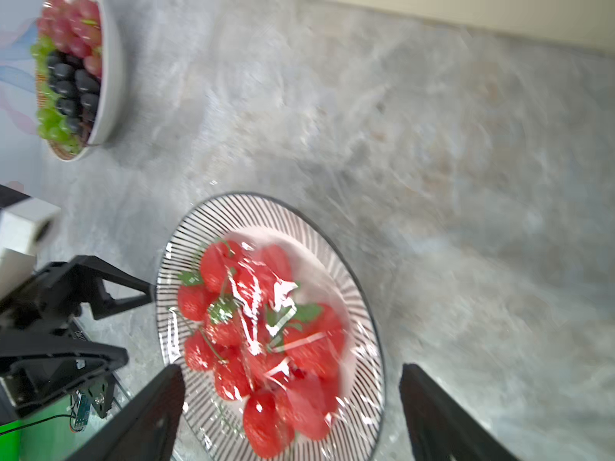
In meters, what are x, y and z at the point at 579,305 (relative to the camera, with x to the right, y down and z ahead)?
(0.130, 0.034, 0.130)

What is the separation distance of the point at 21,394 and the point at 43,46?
0.372m

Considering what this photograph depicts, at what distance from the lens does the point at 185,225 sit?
0.709 ft

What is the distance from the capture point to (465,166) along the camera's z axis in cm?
14.8

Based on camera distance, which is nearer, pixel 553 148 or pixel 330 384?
pixel 553 148

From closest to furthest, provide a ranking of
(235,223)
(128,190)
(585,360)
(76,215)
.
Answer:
(585,360) < (235,223) < (128,190) < (76,215)

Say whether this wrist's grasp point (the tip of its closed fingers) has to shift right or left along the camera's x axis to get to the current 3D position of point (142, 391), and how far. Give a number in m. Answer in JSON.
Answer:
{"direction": "left", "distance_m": 0.047}

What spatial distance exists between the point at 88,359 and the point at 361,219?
0.739ft

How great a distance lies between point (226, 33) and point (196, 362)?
0.262 meters

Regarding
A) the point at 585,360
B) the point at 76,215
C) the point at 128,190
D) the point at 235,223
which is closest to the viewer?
the point at 585,360

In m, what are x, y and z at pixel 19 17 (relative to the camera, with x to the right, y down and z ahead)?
(-0.499, -0.345, 0.425)

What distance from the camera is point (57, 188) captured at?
429mm

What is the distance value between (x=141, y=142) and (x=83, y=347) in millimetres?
210

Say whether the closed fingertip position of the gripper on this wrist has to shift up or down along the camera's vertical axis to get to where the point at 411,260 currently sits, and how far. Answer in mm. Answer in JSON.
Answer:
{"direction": "up", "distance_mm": 33}

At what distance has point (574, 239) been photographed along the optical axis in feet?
0.424

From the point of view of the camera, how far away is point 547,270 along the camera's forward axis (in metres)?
0.135

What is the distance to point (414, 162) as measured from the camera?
15.9cm

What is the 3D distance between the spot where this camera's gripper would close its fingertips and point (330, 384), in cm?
8.1

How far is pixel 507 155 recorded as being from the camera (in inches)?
5.47

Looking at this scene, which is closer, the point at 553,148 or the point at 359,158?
the point at 553,148

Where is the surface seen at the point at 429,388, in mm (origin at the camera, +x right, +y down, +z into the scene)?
(36, 44, 79)

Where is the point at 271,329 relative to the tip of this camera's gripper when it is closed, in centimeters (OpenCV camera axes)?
(-2.1, 1.0, 7.4)

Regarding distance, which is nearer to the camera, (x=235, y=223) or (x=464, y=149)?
(x=464, y=149)

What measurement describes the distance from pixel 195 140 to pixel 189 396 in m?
0.233

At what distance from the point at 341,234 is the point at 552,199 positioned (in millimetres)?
111

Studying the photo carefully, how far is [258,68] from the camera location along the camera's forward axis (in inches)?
8.24

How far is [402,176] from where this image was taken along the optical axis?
0.163m
